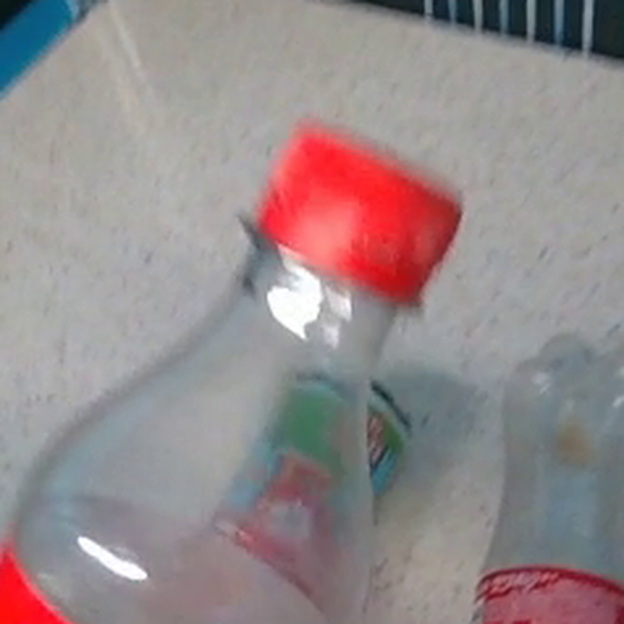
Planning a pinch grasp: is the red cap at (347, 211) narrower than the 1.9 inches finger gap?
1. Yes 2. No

1. Yes

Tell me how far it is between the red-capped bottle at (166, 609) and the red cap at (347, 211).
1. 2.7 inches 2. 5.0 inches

1. 2.7 inches

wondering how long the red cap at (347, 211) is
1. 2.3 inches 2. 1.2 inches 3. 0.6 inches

2. 1.2 inches

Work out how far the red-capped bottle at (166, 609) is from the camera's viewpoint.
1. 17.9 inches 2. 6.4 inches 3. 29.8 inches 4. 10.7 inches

2. 6.4 inches

